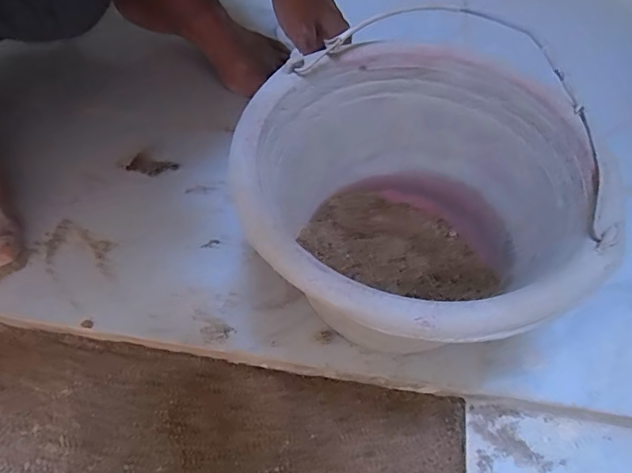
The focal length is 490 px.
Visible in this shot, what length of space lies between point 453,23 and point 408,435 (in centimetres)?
33.2

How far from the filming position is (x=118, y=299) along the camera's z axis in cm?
42.0

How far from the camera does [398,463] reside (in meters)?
0.384

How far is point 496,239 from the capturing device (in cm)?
41.2

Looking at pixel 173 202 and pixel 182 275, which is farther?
pixel 173 202

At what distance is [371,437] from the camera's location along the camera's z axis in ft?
1.296

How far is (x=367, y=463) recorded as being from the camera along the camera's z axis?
38.4cm

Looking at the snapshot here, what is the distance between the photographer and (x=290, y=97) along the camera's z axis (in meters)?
0.358

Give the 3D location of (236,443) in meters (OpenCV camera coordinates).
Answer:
(-0.062, 0.163, 0.388)

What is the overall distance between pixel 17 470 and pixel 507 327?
374 mm

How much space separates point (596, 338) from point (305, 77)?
0.336 meters

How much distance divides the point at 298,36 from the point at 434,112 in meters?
0.169

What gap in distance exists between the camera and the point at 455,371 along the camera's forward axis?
1.269 feet

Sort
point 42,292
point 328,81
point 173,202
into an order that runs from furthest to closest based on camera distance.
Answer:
point 173,202
point 42,292
point 328,81

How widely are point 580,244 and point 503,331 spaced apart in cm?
8.4

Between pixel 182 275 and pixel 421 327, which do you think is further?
pixel 182 275

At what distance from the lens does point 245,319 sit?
411mm

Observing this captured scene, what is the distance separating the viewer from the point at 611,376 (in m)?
0.397

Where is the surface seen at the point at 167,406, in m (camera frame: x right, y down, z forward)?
(-0.121, 0.139, 0.407)

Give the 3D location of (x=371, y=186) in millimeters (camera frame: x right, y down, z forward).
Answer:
(54, -49, 473)

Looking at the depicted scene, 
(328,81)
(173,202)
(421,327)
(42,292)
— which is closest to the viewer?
(421,327)

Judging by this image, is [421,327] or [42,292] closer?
[421,327]

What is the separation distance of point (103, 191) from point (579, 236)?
0.420 metres
